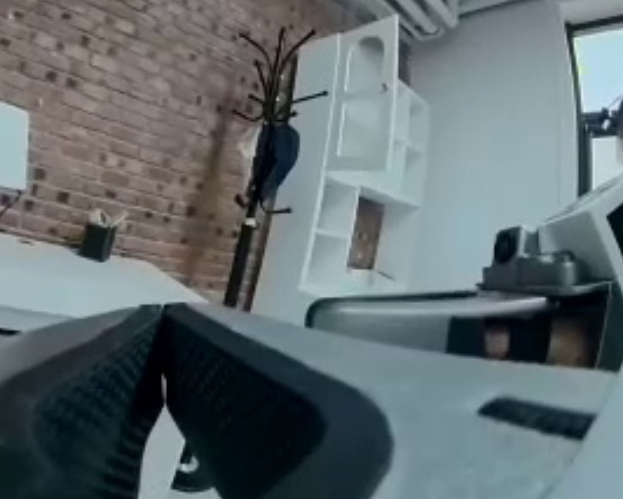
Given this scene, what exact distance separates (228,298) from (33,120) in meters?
0.936

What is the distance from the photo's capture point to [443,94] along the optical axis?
2.408 metres

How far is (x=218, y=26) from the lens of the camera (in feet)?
4.416

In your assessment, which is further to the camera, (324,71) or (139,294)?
(324,71)

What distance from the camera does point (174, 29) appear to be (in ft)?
3.890

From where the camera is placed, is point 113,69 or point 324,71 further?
point 324,71

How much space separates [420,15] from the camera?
84.94 inches

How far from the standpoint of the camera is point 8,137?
48.7 cm

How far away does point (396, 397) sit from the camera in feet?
0.242

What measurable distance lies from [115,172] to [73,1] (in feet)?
2.259

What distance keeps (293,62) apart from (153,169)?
3.190 ft

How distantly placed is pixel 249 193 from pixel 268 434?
3.953ft

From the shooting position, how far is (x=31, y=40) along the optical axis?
0.778 meters

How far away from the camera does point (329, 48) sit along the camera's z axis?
155.4 centimetres

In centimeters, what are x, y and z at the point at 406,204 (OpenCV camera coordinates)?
(55.9, -24.3, 222.7)

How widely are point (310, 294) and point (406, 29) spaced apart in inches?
83.27

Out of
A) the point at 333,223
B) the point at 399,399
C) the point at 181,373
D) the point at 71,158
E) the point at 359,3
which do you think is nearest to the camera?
the point at 399,399

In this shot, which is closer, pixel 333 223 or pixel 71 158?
pixel 71 158

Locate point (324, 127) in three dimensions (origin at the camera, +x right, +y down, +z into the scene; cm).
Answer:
(7.6, -51.7, 154.5)

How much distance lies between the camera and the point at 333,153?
1515 mm

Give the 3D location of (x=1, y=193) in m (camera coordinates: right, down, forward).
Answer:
(-0.978, -0.119, 0.848)

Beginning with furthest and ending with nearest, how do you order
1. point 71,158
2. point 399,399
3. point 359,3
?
point 359,3, point 71,158, point 399,399

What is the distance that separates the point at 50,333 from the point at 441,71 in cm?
282.3
